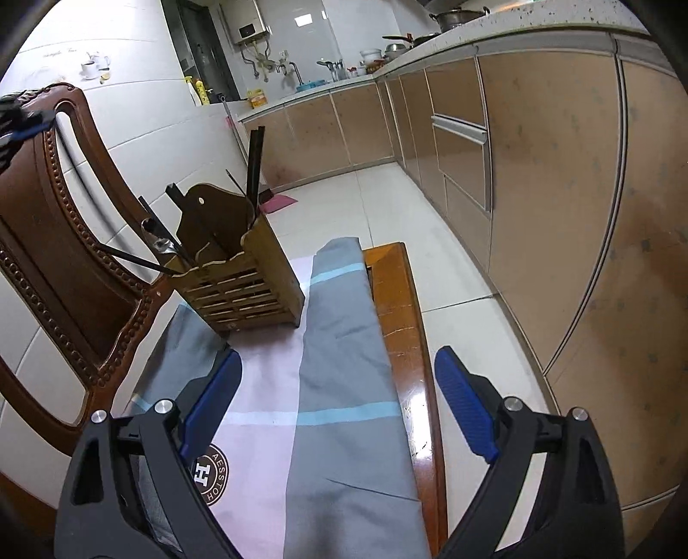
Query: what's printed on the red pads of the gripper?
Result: the gripper's pads are actually blue, and there's no print to be seen on them.
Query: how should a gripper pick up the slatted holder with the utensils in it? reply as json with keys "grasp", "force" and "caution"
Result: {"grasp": "close the jaws on two opposite sides of the holder's body, not on the utensils", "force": "moderate, enough to hold it without crushing the slats", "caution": "keep it upright and lift slowly so nothing falls out"}
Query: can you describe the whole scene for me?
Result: a gripper with blue pads is reaching over a table with a cloth and a slatted holder full of utensils on it. a carved wooden chair with a brown back stands on the left. behind the table is a kitchen with tan cabinets, a speckled countertop, white tiled walls and a pale tiled floor.
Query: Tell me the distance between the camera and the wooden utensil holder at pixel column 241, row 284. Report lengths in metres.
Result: approx. 0.29 m
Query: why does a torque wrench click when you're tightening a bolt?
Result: the click tells you the bolt has reached the torque you set, so you should stop tightening.
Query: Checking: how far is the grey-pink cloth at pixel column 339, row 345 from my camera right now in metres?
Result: approx. 0.28 m
